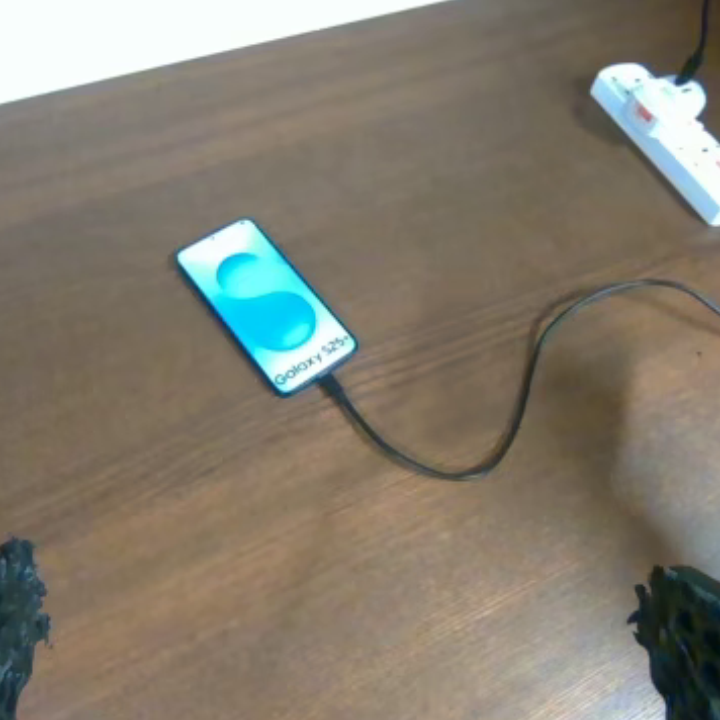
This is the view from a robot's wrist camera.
How much is the width of the phone? Tell me briefly.

For the phone, the width is 2.9 inches.

